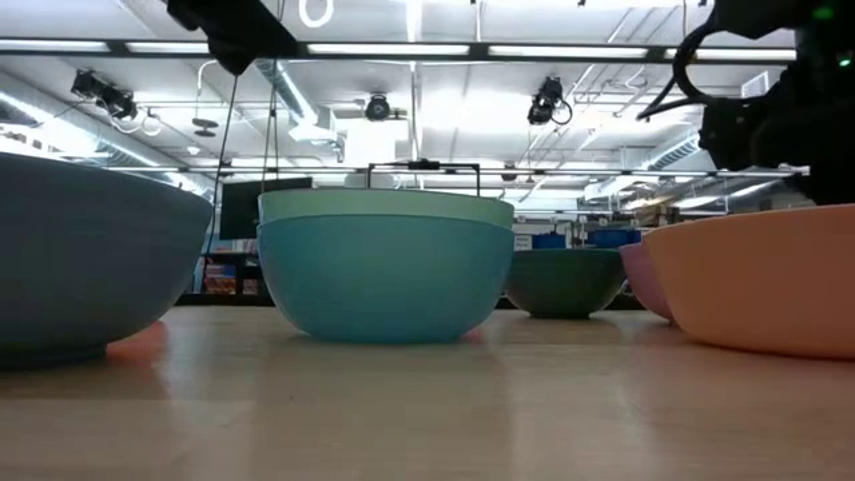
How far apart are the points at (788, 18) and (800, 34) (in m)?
0.057
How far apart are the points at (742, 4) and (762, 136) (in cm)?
7.5
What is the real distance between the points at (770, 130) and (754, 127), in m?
0.066
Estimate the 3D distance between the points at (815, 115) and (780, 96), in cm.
8.3
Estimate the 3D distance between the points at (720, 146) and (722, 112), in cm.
2.3
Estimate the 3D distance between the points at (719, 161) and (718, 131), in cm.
2.7
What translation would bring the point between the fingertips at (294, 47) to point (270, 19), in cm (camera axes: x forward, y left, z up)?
-1.3, 1.5, 1.6
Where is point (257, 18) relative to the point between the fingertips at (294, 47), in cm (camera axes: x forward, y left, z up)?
-1.6, 2.4, 1.6
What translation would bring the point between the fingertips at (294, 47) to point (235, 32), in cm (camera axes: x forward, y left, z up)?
-1.4, 4.2, 0.5
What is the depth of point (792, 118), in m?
0.232
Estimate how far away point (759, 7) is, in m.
0.235
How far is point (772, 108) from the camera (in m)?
0.292
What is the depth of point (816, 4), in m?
0.236
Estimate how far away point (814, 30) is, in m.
0.274
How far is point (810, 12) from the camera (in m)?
0.242
